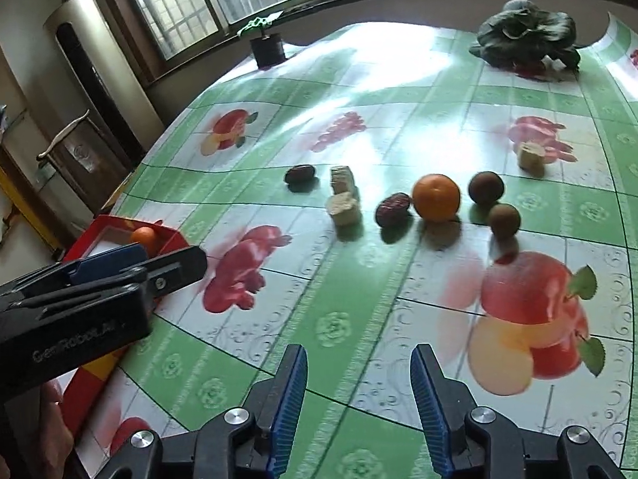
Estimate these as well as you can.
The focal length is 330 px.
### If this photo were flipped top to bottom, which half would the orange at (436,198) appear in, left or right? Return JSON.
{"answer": "right"}

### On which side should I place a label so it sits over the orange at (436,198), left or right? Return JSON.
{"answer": "right"}

